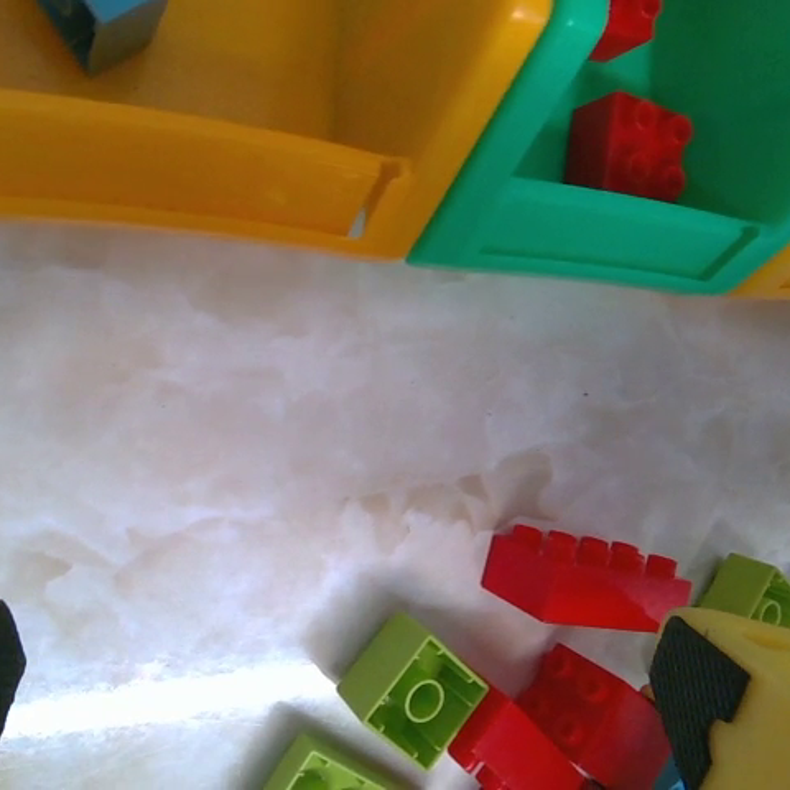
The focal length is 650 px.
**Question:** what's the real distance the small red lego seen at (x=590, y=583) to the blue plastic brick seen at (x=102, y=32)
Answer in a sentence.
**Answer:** My estimate is 19.8 cm.

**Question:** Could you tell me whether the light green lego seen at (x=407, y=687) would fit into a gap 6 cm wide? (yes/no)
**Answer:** Yes

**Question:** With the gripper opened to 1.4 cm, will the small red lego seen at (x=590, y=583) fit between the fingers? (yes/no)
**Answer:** No

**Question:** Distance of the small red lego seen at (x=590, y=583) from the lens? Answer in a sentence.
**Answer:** It's roughly 20.2 cm from the lens.

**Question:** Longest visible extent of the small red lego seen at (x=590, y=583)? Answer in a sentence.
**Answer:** My estimate is 7.1 cm.

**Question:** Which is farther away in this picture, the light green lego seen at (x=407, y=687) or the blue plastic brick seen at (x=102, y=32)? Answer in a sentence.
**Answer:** The light green lego is farther.

